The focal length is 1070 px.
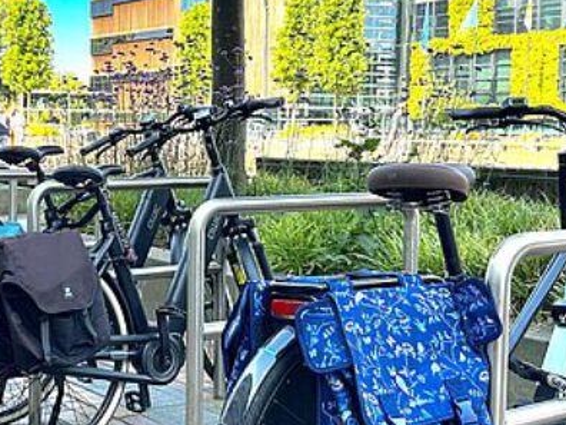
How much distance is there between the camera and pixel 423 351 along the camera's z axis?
2.36 metres

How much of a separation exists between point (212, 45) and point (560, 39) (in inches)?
1779

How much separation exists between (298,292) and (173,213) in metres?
2.28

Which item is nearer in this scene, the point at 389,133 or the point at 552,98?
the point at 389,133

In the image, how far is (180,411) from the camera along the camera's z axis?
483 centimetres

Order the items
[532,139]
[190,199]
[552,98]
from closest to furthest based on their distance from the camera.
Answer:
[190,199]
[532,139]
[552,98]

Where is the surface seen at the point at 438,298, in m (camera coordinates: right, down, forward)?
(0.34, 0.19, 2.44)

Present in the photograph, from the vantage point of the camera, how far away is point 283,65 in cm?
5425

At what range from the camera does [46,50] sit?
70613 mm

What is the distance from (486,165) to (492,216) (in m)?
2.88

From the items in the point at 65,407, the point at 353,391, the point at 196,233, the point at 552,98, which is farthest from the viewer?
the point at 552,98

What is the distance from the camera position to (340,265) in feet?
19.2

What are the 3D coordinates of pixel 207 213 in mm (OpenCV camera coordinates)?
(-238, 5, 3404)

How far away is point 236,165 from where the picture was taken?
7.50 metres

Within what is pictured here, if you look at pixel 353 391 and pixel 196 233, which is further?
pixel 196 233

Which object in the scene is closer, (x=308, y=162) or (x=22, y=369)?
(x=22, y=369)

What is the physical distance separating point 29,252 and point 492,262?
1921 mm

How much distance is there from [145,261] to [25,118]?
14574 millimetres

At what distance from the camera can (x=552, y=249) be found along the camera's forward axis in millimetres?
2546

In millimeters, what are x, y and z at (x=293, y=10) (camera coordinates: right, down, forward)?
(514, -10350, 55641)

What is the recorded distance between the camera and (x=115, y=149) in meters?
10.3

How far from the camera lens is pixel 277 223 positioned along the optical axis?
630 cm

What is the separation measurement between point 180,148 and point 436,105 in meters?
2.24
